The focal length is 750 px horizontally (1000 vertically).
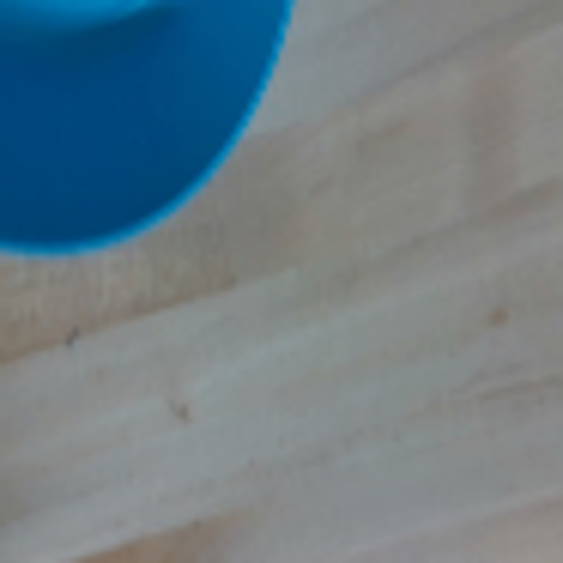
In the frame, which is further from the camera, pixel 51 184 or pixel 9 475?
pixel 9 475

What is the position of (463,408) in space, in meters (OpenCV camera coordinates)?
(0.063, 0.033, 0.258)

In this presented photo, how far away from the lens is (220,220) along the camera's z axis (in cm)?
21.8

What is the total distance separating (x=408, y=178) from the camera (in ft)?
0.705

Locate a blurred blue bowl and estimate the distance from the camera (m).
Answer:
[93, 63], 0.180 m

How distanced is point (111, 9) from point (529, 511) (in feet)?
0.672

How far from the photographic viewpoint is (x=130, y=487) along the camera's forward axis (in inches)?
10.45

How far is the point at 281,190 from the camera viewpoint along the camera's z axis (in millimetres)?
214

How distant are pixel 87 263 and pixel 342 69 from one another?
0.086m

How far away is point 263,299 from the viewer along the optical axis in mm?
231

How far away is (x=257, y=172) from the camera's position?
0.211 m

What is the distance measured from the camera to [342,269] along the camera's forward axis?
22.8 centimetres

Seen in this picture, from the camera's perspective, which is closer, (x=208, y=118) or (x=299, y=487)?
(x=208, y=118)

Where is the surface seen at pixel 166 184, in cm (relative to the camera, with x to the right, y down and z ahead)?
(-2.5, -1.5, 16.1)

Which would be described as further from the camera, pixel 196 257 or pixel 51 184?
pixel 196 257

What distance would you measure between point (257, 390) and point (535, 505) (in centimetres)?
11.6

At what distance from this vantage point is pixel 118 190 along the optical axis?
0.540 feet

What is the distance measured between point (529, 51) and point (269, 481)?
0.140 metres
